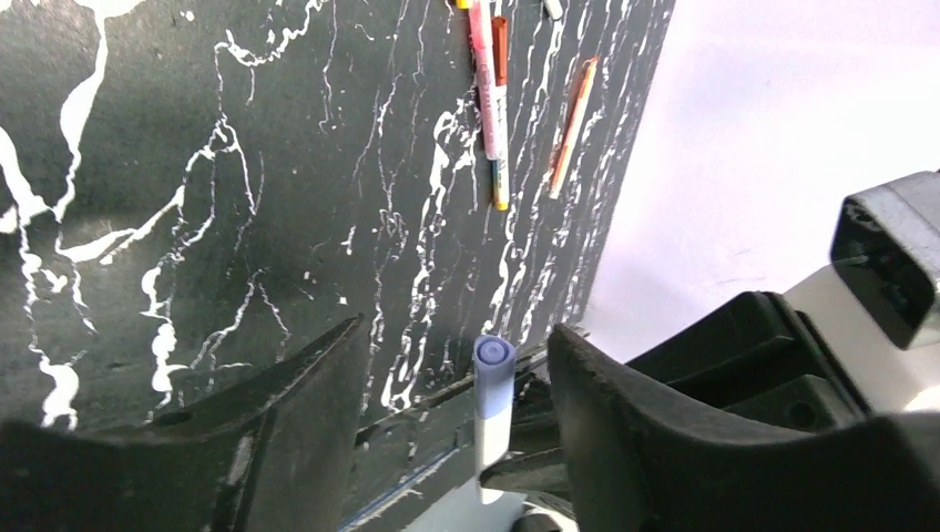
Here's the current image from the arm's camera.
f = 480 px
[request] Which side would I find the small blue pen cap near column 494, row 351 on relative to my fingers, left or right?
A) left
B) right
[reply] B
